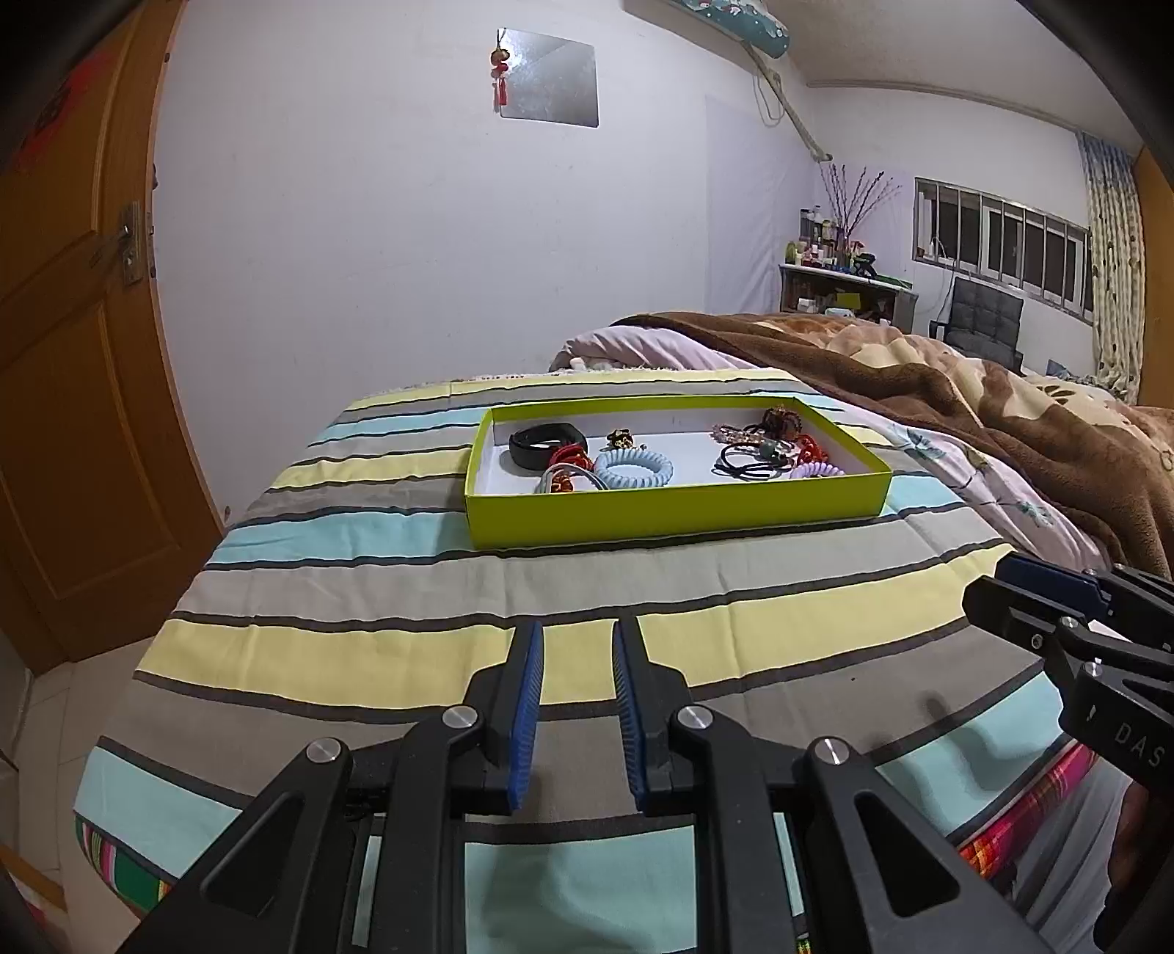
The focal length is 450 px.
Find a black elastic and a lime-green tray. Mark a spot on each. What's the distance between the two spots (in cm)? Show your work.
Black elastic: pixel (532, 448), depth ≈ 32.0 cm
Lime-green tray: pixel (523, 518), depth ≈ 24.2 cm
Gap across the image ≈ 4.9 cm
Depth gap = 32.0 - 24.2 = 7.8 cm
Distance = √(gap across the image² + depth gap²) = √(4.9² + 7.8²) = 9.2 cm
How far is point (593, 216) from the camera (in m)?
1.368
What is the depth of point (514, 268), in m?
1.309
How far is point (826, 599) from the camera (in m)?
0.209
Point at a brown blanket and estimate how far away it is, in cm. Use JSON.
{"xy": [915, 382], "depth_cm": 62.9}
